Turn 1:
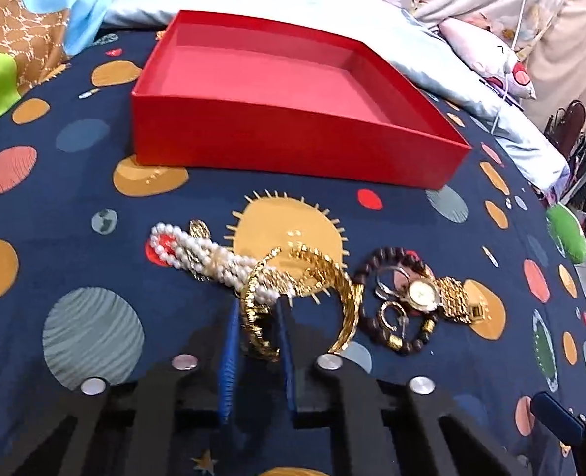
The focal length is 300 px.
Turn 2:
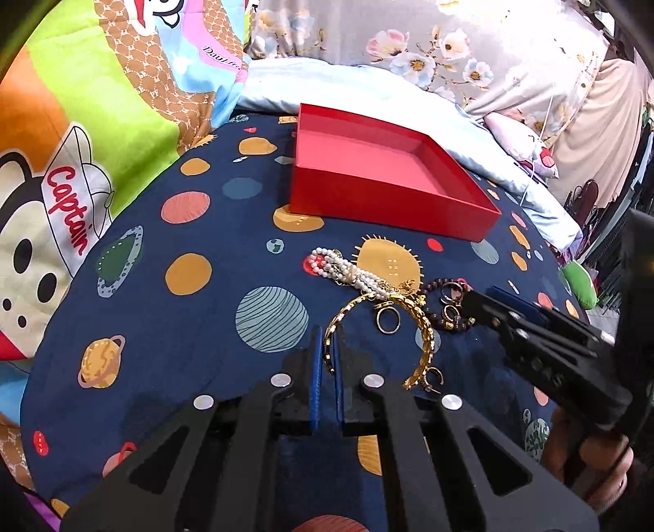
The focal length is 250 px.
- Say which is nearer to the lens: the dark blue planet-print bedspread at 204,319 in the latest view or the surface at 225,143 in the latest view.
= dark blue planet-print bedspread at 204,319 in the latest view
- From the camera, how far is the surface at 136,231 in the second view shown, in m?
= 0.172
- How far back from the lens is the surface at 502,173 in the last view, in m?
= 0.495
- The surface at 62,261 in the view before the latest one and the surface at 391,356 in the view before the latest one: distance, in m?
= 0.169
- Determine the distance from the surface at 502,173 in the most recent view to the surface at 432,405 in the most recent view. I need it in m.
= 0.661
